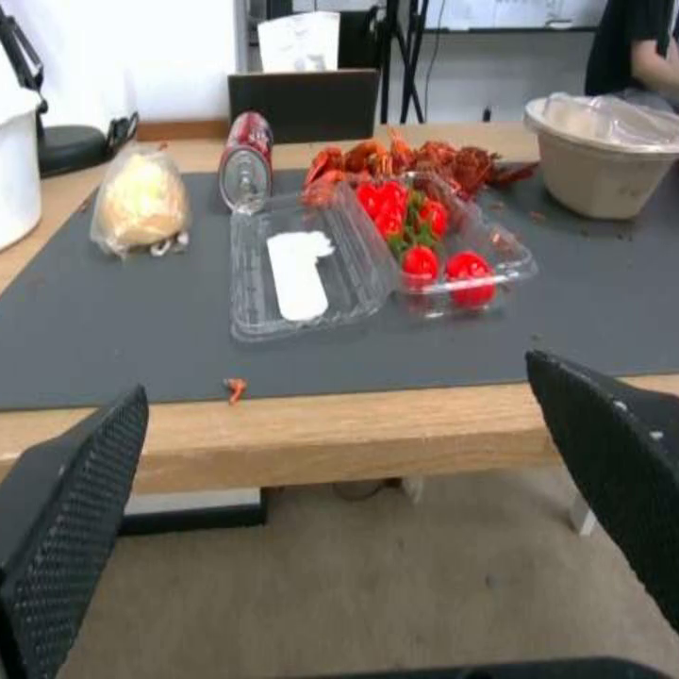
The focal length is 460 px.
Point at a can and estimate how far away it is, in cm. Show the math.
Location: (244, 173)
Opposite edges: (221, 159), (271, 161)
Apparent size = sqrt((271 - 221)**2 + (161 - 159)**2) = 50 px
True size ~ 5.0 cm
Distance from the camera = focal length * true size / apparent size = 460 * 5.0 / 50 = 46.0 cm
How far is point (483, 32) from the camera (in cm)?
248.8
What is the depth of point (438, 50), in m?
2.665
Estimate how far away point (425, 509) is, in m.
1.217
